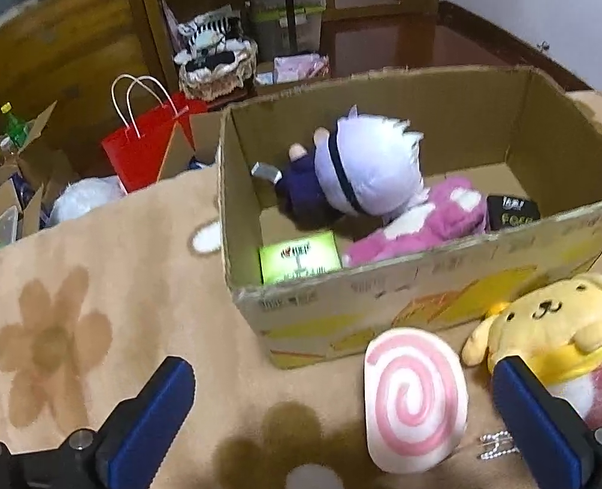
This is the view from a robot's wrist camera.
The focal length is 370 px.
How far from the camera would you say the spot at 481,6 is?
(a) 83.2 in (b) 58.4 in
b
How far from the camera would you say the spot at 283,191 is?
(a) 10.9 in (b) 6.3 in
a
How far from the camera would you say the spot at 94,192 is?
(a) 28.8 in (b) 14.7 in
a
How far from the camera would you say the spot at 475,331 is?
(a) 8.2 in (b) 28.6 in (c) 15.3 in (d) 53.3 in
a
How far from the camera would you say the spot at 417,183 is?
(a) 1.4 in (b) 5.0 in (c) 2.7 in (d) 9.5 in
d
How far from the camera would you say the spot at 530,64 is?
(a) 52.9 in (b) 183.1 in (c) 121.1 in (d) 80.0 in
a
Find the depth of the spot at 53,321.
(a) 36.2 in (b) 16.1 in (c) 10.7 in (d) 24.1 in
c
